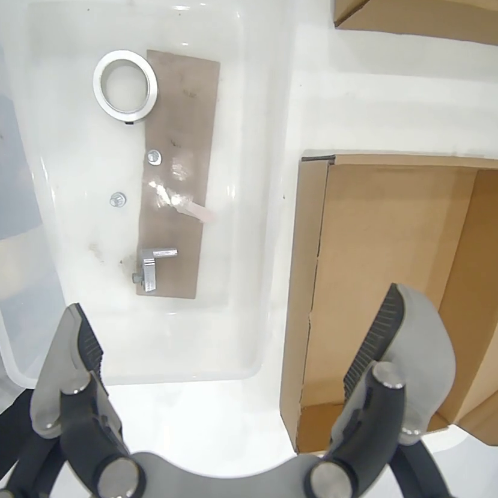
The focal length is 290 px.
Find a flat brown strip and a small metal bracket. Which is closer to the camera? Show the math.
Flat brown strip: pixel (179, 133), depth ≈ 24.9 cm
Small metal bracket: pixel (151, 267), depth ≈ 28.7 cm
Compare the depths: 24.9 < 28.7
Closer to the camera: flat brown strip
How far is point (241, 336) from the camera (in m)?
0.340
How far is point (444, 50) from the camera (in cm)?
25.0
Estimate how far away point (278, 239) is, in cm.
30.2
